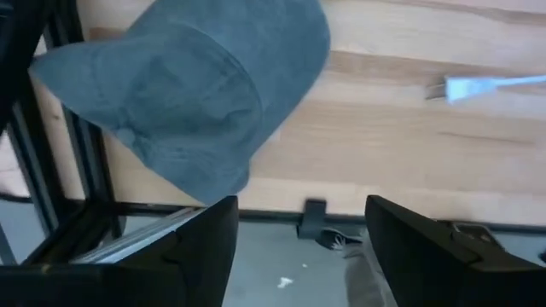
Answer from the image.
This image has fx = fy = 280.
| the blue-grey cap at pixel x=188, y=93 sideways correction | Left: 7.5 cm |
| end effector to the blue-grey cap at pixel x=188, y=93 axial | 11.3 cm |
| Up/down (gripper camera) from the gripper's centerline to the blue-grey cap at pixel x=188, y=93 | Up |
